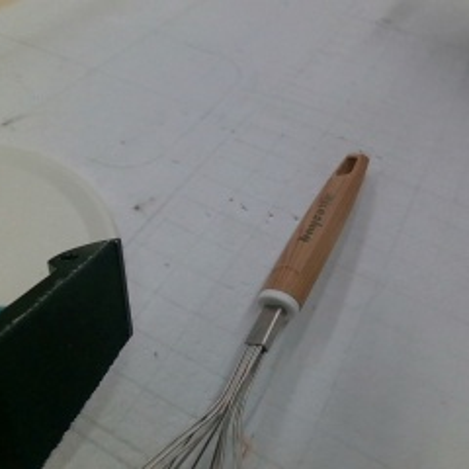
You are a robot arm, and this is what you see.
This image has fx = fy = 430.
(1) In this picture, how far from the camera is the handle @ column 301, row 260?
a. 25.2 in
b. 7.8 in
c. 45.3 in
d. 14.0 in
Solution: b
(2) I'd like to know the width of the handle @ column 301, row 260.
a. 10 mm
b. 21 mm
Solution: b
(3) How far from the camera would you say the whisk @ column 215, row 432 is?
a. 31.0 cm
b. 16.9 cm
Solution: b
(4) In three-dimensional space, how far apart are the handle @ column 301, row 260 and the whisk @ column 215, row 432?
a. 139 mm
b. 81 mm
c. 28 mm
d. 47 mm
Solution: b
